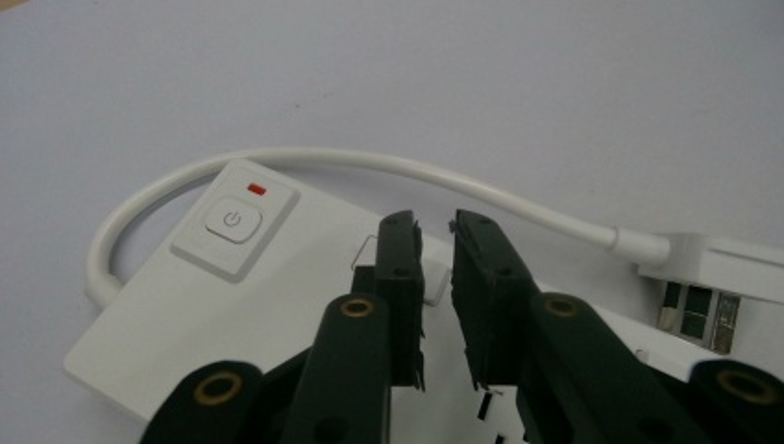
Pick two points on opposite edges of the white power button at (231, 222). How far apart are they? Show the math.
Physical size ≈ 1.4 cm
Opposite edges: (224, 238), (242, 202)
Size in the image = √((242 - 224)² + (238 - 202)²) = 40 px
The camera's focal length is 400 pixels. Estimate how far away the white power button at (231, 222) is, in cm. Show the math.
Distance = focal length × physical size / size in the image = 400 × 1.4 / 40 = 14.0 cm
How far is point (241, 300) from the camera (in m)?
0.123
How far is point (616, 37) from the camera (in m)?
0.225
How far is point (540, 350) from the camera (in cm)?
6.7
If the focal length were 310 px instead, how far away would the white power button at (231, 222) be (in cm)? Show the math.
Distance = focal length × physical size / size in the image = 310 × 1.4 / 40 = 10.8 cm
